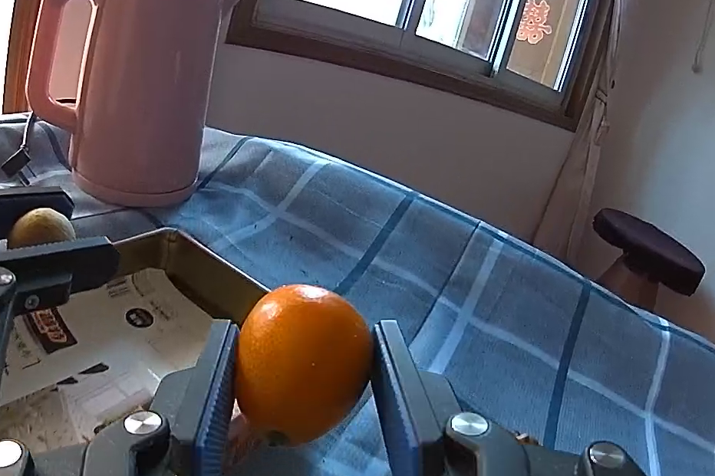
Could you tell me the width of the small orange near (305, 346)? Report lengths in cm. Tell me briefly.
=> Close to 3.1 centimetres.
What depth does the camera see the pink kettle near (135, 124) at? Report lengths in cm. Tell me briefly.
=> Maybe 41.8 centimetres.
Give the depth of the small orange near (305, 346) relative to the camera. Report lengths in cm. Tell me briefly.
=> 10.0 centimetres from the camera.
